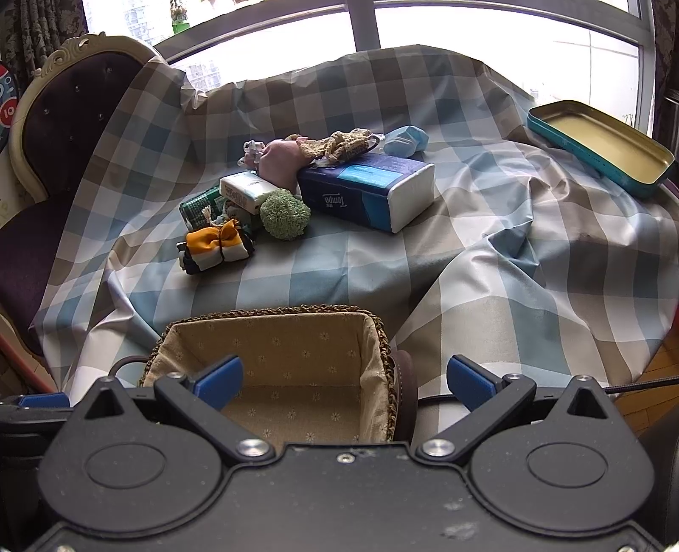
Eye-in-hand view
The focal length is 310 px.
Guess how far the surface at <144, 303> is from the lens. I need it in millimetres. Somewhere near 365 millimetres.
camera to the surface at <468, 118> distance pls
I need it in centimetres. Maybe 61.1 centimetres.
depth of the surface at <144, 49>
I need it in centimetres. It's roughly 53.3 centimetres from the lens.
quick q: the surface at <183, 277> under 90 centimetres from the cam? Yes
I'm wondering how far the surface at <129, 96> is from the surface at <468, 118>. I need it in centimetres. It comes to 81.7 centimetres.
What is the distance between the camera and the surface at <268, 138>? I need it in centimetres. It's roughly 68.7 centimetres from the lens.
